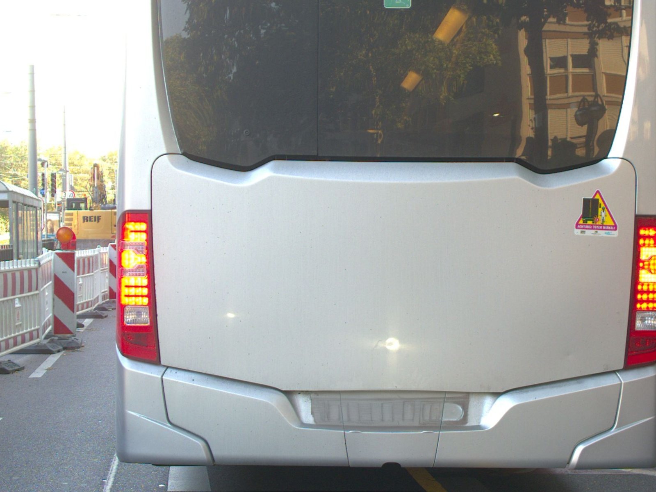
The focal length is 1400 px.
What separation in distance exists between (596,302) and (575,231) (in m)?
0.33

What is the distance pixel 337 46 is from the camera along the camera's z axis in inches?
244

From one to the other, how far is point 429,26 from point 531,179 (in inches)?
32.1

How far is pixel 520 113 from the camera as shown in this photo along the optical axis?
624 centimetres

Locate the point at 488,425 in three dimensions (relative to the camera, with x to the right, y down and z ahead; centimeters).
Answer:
(71, 79, 626)

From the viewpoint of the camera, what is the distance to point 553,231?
6192mm

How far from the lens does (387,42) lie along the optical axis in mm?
6190

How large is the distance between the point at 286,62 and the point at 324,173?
0.52 meters

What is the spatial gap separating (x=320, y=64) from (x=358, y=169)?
1.65 feet

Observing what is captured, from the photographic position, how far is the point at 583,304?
6.22m

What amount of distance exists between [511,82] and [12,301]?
369 inches

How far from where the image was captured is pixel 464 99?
20.3 ft

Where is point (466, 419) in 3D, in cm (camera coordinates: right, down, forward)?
(62, 77, 625)

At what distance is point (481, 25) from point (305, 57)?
0.79m

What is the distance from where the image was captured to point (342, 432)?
20.5 ft

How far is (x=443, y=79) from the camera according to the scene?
6.20 metres

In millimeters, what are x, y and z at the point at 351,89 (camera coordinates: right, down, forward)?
(104, -688, 6201)

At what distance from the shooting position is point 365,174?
245 inches
